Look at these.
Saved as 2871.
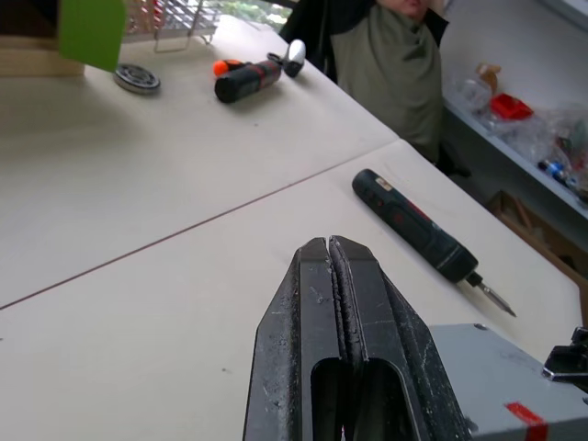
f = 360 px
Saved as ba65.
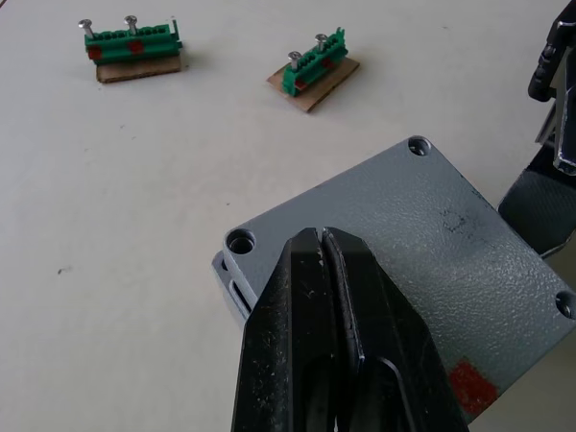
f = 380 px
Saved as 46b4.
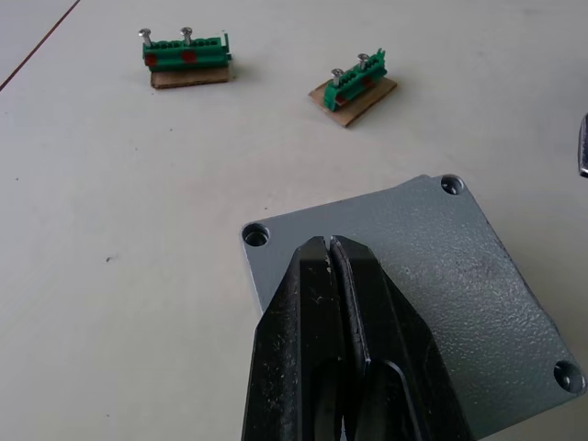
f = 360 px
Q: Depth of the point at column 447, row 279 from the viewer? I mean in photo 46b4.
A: 0.106 m
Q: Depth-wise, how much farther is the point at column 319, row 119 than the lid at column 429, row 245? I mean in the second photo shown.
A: 0.093 m
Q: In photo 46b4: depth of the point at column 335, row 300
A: 0.069 m
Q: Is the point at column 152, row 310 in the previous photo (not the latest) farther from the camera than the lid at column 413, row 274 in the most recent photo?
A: Yes
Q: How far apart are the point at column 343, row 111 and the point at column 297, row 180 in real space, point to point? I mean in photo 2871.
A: 0.266 m
